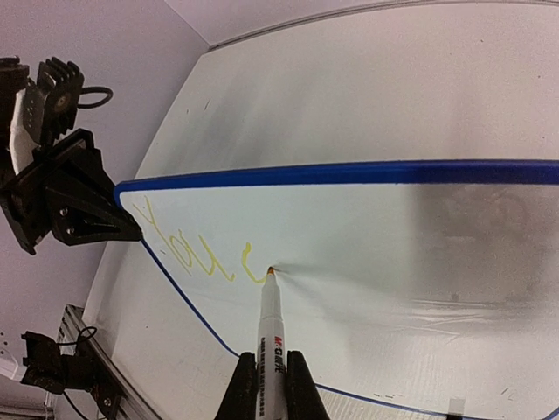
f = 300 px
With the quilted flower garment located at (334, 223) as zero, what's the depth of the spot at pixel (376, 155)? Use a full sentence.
I can't spot any quilted flower garment.
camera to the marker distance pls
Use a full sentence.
From the viewpoint of this photo, the marker is 118mm away.
